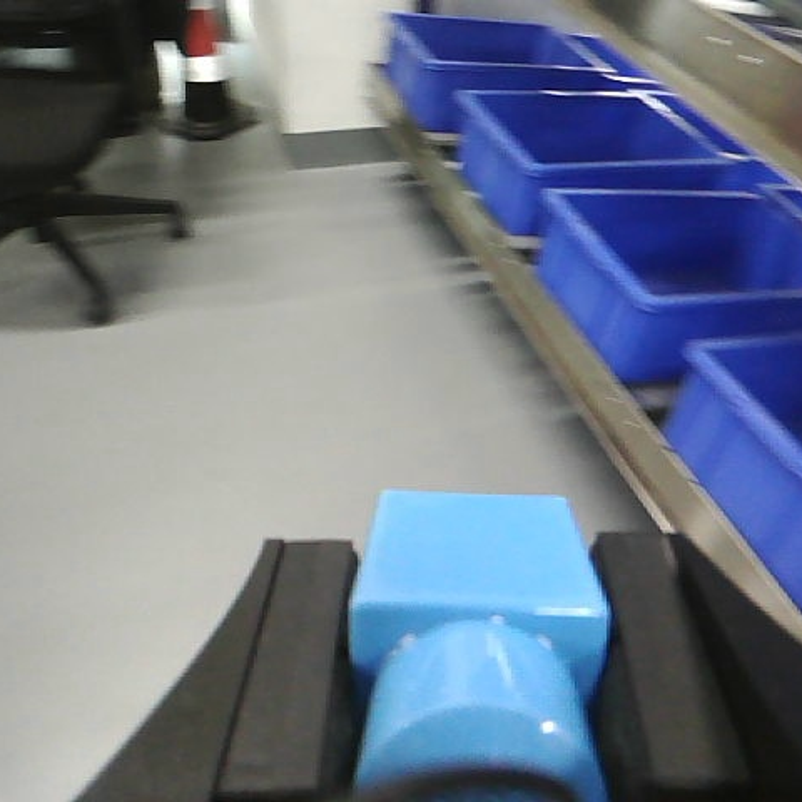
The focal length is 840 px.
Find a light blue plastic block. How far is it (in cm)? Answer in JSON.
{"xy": [450, 555], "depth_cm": 10.7}
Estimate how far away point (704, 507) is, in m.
1.017
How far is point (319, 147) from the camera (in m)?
2.480
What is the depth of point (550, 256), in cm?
132.8
